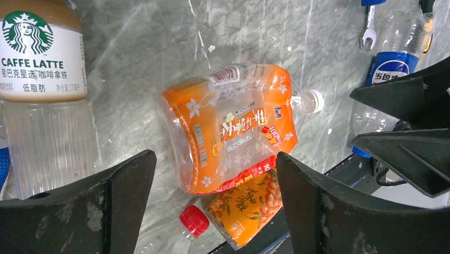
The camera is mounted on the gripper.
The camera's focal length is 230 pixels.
### Imagine someone sliding the white cap at pixel (318, 95) over to the Pepsi-labelled bottle at pixel (407, 32). Right or left, in the image?
Right.

### Is the silver wrench at pixel (368, 35) farther left than the robot hand? Write 1 for yes and 0 for no.
0

### As the frame is displayed, does the silver wrench at pixel (368, 35) sit down or up from the white cap at pixel (318, 95)?
Up.

### Ignoring horizontal offset, is the Pepsi-labelled bottle at pixel (407, 32) down or up from the white cap at pixel (318, 95) in the frame?
Up.

